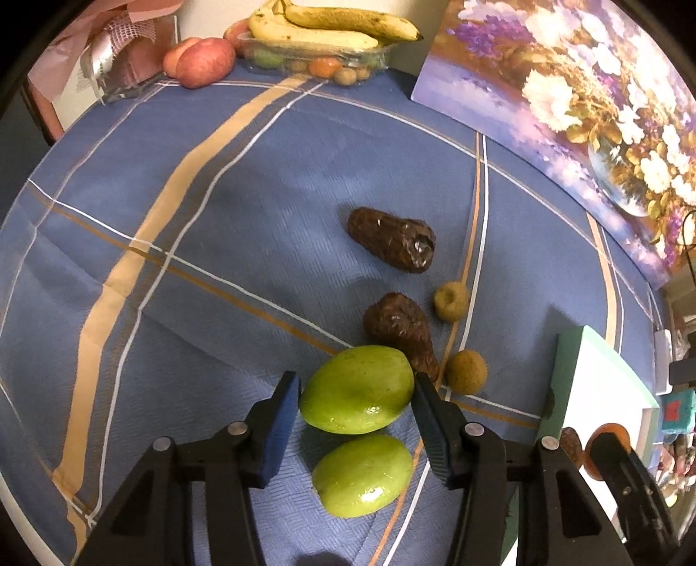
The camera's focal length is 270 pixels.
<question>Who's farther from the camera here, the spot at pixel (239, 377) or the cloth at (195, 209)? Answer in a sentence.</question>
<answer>The cloth at (195, 209) is farther.</answer>
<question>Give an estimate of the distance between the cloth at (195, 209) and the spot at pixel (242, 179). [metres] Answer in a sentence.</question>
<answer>My estimate is 0.040 m.</answer>
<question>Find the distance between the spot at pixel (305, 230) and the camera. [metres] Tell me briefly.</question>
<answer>Somewhere near 0.162 m.</answer>
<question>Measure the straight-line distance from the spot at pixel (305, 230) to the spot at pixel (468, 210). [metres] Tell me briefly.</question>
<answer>Straight line: 0.131 m.</answer>
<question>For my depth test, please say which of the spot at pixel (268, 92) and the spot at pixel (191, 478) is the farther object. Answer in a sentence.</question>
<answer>My answer is the spot at pixel (268, 92).</answer>
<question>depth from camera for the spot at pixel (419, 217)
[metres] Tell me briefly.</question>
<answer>0.180 m, roughly.</answer>
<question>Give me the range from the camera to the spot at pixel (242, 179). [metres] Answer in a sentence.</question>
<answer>The camera is 0.166 m from the spot at pixel (242, 179).</answer>
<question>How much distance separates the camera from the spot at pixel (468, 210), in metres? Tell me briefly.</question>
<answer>Maybe 0.192 m.</answer>
